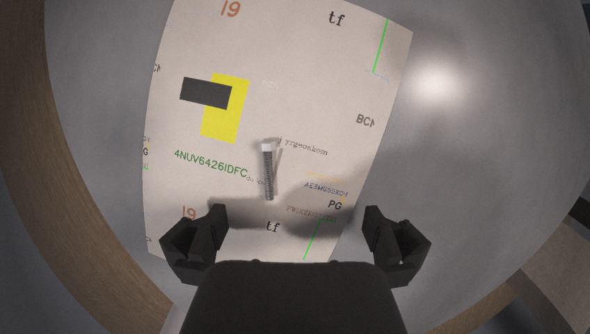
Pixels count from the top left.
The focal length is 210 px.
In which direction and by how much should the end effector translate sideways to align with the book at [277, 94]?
1.1 cm left.
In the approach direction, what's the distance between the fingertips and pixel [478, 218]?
1.6 cm.
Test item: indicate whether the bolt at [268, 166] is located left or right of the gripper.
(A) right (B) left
B
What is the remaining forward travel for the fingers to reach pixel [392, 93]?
0.7 cm.
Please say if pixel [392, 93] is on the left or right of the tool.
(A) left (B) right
B
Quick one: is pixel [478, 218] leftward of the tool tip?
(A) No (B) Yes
A
